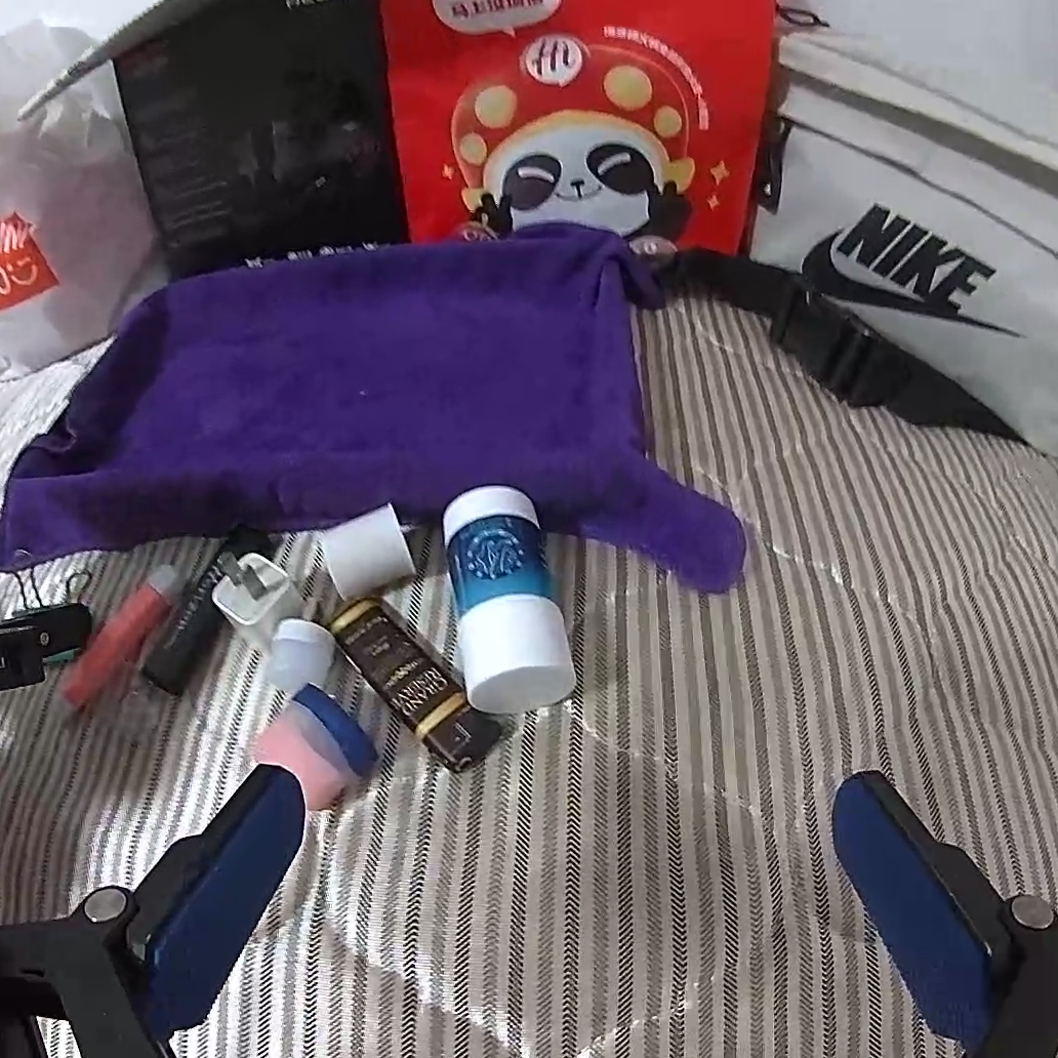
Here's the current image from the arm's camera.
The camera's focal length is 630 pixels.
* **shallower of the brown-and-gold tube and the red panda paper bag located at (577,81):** The brown-and-gold tube.
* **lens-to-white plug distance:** 20.9 centimetres.
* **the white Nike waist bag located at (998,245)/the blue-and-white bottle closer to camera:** The blue-and-white bottle.
